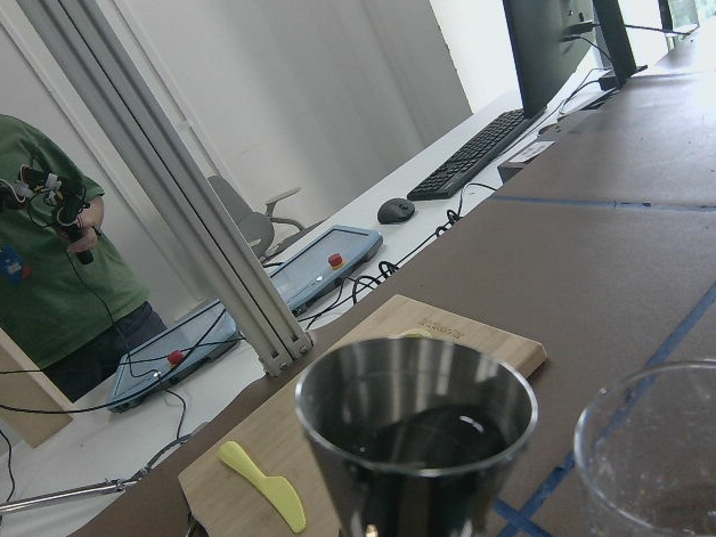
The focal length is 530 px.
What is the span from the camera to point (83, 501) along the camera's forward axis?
33.31 inches

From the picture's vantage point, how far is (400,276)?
75.3cm

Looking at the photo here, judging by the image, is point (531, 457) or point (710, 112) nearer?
point (531, 457)

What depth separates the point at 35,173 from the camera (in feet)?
3.630

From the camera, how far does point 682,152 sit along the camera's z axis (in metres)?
0.679

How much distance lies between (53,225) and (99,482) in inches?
24.71

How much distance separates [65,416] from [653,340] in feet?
3.716

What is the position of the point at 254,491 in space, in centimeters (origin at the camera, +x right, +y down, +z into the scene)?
(-9.6, 20.7, 49.0)

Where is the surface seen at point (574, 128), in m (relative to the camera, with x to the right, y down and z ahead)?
(0.375, -0.244, 0.920)

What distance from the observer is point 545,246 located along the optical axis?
2.110 feet

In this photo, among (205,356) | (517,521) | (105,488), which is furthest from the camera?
(205,356)

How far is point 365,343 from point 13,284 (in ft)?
4.645

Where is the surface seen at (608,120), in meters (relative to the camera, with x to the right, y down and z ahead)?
(0.416, -0.247, 0.880)

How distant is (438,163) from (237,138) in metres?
1.439

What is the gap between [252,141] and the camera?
2.616 meters

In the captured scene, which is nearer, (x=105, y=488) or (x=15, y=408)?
(x=105, y=488)

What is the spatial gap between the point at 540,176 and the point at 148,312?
1191 millimetres

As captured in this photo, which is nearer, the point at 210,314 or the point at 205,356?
the point at 205,356

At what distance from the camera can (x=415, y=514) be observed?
0.179 metres

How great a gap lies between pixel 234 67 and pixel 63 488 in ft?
6.858

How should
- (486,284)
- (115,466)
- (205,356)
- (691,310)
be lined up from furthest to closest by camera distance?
(205,356) → (115,466) → (486,284) → (691,310)

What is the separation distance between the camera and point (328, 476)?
0.190 meters

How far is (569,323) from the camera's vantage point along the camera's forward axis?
0.510 metres
